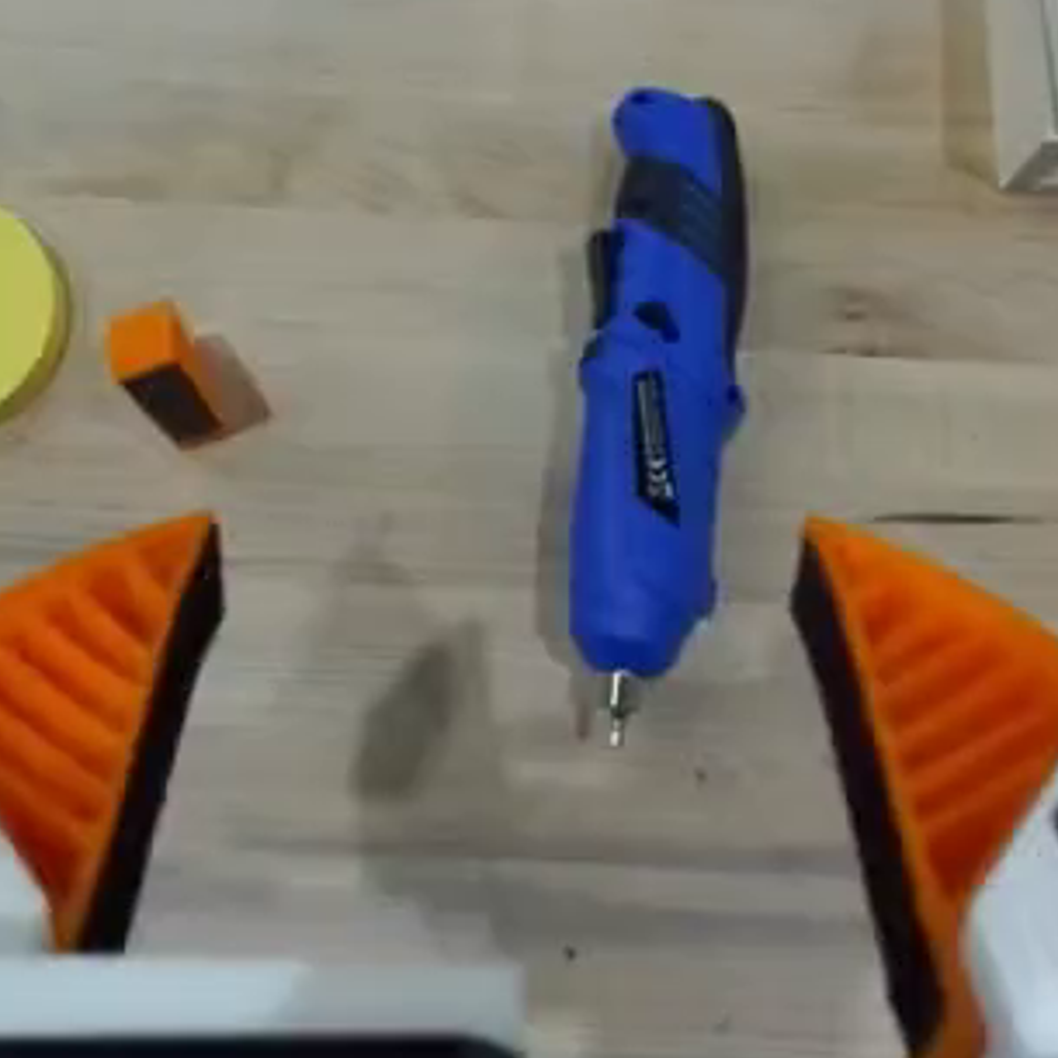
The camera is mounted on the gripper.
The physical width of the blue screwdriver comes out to 51 millimetres.
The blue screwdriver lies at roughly 425 millimetres from the camera.
